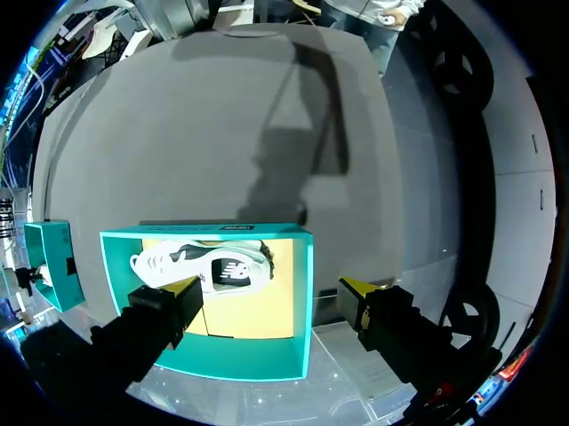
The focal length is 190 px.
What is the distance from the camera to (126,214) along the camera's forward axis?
36.1 cm

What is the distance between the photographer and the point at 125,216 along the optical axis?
361 mm

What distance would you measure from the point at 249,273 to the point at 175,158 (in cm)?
29.6

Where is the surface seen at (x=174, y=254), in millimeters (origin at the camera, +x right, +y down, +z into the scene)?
(-190, 77, 303)

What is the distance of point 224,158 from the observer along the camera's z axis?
14.69 inches

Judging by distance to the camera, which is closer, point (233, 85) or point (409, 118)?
point (233, 85)

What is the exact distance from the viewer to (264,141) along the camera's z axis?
14.85 inches

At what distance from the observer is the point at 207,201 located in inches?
14.72

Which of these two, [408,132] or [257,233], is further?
[408,132]

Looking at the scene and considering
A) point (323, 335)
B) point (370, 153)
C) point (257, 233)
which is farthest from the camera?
point (370, 153)

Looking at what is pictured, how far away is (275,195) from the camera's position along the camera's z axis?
1.254 feet

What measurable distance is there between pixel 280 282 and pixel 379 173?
1.114 ft

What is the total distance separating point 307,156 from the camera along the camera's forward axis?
384mm

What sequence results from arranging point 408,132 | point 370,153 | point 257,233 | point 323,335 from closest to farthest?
point 257,233 < point 323,335 < point 370,153 < point 408,132

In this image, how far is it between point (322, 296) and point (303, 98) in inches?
18.19

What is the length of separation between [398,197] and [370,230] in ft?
0.394

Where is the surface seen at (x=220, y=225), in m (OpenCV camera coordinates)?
(-0.109, 0.026, 0.345)

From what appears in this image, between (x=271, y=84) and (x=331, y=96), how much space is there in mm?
146

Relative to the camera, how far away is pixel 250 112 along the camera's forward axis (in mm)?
373

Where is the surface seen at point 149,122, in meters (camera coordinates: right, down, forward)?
(-0.327, -0.228, 0.357)

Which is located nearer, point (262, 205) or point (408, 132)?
point (262, 205)

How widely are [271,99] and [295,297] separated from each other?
0.433m

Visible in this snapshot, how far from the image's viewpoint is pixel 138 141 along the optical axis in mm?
356
